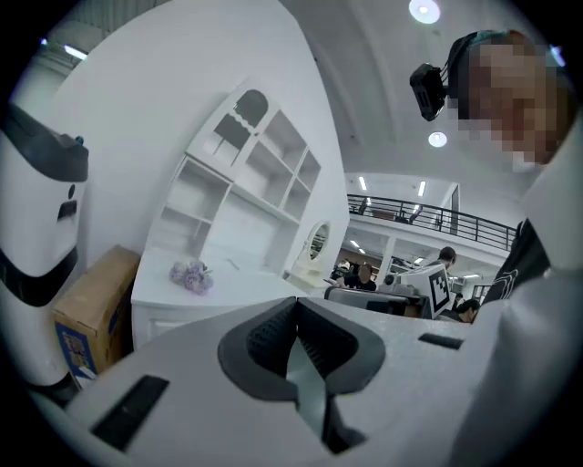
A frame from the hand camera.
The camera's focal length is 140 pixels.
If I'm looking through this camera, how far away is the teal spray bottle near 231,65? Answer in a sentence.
I can't see the teal spray bottle here.
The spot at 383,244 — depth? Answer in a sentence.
From the lens, the spot at 383,244 is about 445cm away.
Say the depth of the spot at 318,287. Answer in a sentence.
Along the camera's viewing axis, the spot at 318,287 is 143cm out.
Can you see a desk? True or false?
true
